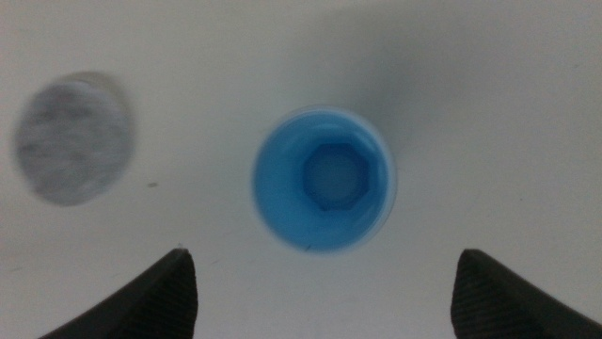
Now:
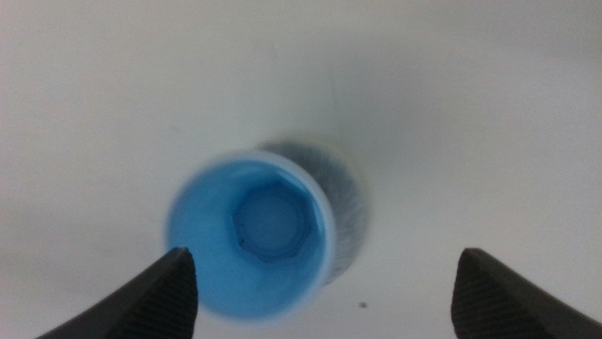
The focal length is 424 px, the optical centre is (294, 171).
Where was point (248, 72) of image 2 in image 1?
[15, 44]
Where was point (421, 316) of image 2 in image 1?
[205, 170]
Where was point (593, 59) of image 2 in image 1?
out of view
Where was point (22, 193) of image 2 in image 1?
out of view
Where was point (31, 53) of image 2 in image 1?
out of view
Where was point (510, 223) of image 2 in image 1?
[241, 66]
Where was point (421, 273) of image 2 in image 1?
[192, 136]
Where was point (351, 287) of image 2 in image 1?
[145, 171]
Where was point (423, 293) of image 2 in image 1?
[199, 151]
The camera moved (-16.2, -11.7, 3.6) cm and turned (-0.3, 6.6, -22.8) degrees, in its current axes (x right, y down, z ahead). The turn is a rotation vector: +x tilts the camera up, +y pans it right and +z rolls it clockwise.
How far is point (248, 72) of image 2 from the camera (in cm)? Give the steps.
Match in image 1: (15, 44)
Lens distortion: small
Without the rotation = (15, 44) rotated by (0.3, -6.6, 22.8) degrees = (20, -85)
Disparity in x = 20 - 248 = -228 px
Pixels from centre = 20 - 294 = -274 px
Depth = (focal length * move right - pixels from centre * move ahead) / disparity = (424 * (-16.2) - (-274) * 3.6) / (-228) = (-6868.8 - (-986.4)) / (-228) = -5882.4 / (-228) = 25.8 cm
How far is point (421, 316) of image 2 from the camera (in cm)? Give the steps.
Match in image 1: (205, 170)
Lens distortion: small
Without the rotation = (205, 170) rotated by (0.3, -6.6, 22.8) degrees = (162, 122)
Disparity in x = 162 - 421 = -259 px
Pixels from centre = 162 - 294 = -132 px
Depth = (focal length * move right - pixels from centre * move ahead) / disparity = (424 * (-16.2) - (-132) * 3.6) / (-259) = (-6868.8 - (-475.2)) / (-259) = -6393.6 / (-259) = 24.7 cm
